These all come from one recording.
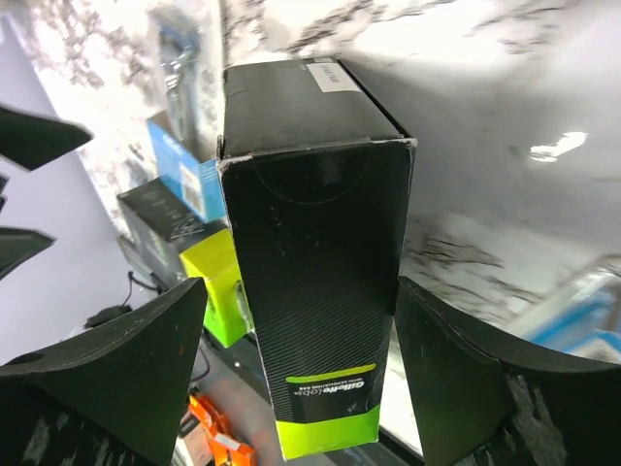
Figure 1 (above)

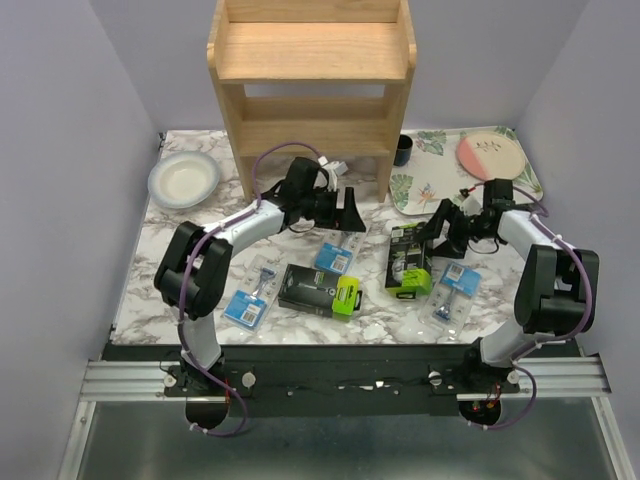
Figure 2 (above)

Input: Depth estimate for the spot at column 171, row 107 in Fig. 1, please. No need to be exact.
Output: 29 cm
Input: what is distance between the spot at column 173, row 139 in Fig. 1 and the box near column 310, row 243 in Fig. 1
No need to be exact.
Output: 24 cm
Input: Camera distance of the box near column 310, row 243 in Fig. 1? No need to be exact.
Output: 12 cm
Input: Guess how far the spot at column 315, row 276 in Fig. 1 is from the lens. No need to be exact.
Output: 13 cm
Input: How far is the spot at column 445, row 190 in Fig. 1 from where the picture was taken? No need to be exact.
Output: 17 cm
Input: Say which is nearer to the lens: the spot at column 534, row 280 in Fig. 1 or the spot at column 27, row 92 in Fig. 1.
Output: the spot at column 534, row 280 in Fig. 1
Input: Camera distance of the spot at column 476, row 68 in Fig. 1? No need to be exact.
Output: 14 cm
